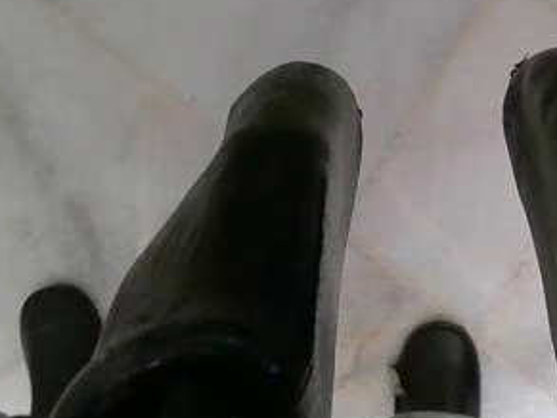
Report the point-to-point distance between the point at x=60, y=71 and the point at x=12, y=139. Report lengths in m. Approx. 0.072 metres
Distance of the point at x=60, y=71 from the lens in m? Approx. 0.702 metres
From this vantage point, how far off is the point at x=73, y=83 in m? Approx. 0.700 metres
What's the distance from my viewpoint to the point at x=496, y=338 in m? Approx. 0.638 metres
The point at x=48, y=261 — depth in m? Approx. 0.713 metres
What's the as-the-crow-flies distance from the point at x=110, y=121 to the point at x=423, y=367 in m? Approx. 0.338 metres
